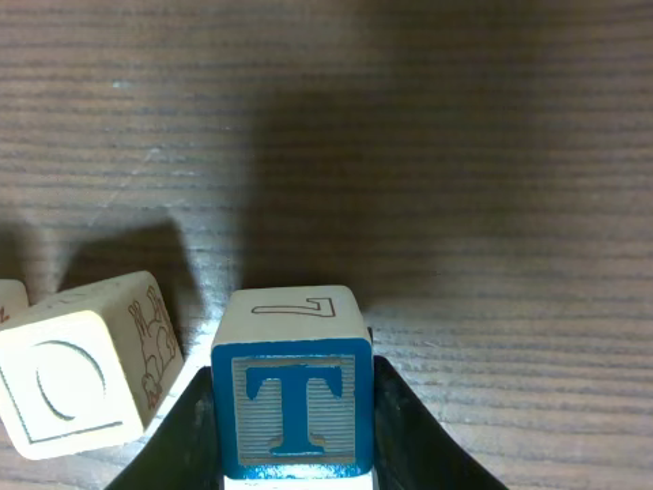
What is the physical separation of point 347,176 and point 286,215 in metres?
0.018

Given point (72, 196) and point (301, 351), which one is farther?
point (72, 196)

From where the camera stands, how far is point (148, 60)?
102 millimetres

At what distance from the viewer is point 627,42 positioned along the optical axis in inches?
4.14

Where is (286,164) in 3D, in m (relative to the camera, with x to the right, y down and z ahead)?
(-0.010, -0.020, 0.108)

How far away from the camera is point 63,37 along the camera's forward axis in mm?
100

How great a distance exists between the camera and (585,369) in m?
0.120

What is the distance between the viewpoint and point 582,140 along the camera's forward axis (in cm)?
10.9

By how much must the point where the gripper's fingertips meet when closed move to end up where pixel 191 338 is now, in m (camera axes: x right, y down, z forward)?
(-0.027, -0.009, 0.021)

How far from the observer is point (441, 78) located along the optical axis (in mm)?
105

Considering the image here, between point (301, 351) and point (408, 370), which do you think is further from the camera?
point (408, 370)

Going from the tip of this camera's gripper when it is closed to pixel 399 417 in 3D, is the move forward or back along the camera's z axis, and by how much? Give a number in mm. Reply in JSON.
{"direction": "back", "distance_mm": 23}

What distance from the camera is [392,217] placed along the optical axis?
0.111 metres

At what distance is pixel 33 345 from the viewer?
0.270ft

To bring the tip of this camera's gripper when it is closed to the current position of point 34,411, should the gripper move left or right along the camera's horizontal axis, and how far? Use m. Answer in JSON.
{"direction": "left", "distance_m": 0.050}

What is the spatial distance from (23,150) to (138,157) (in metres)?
0.030

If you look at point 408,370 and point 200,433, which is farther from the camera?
point 408,370

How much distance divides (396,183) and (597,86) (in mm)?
50

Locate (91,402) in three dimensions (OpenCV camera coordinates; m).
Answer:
(-0.048, 0.032, 0.085)

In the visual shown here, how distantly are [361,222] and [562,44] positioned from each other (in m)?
0.060

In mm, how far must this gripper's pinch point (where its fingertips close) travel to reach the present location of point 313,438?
17

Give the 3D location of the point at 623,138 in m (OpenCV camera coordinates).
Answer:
(0.069, -0.025, 0.109)

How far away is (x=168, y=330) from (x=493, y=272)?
0.275ft

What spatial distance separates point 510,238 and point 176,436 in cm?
8.8

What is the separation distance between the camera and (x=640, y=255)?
0.115 metres
